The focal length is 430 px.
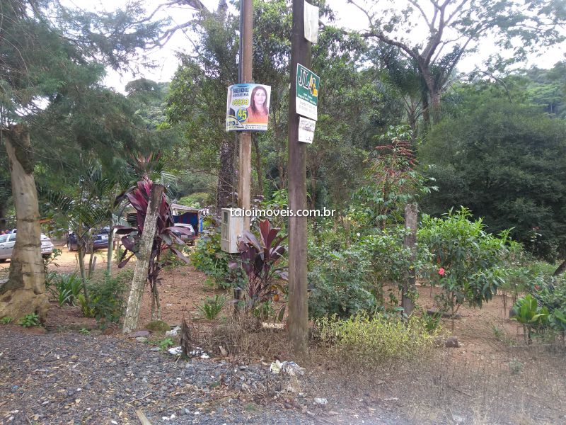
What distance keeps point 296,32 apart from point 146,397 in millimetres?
3891

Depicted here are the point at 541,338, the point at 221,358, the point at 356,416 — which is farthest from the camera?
the point at 541,338

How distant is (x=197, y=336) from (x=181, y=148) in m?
8.45

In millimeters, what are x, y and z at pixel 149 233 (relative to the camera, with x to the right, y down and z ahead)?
(-1653, 259, 5316)

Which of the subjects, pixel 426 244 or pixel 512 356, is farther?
pixel 426 244

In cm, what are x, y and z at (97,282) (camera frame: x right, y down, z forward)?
(-282, 106, 653)

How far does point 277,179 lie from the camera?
17.8m

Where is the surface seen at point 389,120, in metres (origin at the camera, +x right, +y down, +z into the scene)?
(4.36, -3.75, 17.56)

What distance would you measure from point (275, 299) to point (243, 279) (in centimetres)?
52

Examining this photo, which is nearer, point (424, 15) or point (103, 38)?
point (103, 38)

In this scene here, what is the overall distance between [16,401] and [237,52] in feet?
30.4

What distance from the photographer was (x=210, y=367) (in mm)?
4062

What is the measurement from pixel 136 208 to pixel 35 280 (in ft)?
5.61

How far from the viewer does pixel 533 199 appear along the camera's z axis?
11.7 metres

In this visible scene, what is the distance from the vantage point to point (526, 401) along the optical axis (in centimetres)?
378

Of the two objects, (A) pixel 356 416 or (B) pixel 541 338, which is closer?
(A) pixel 356 416

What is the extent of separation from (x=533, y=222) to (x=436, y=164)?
3190 mm

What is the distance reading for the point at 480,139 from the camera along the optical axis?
12.8m

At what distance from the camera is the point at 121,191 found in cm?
768

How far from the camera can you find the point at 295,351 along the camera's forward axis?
4.52m

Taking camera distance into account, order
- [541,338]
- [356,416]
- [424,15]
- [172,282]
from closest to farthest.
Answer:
[356,416], [541,338], [172,282], [424,15]

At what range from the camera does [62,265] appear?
14.5 metres

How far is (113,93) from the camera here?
6.18 m
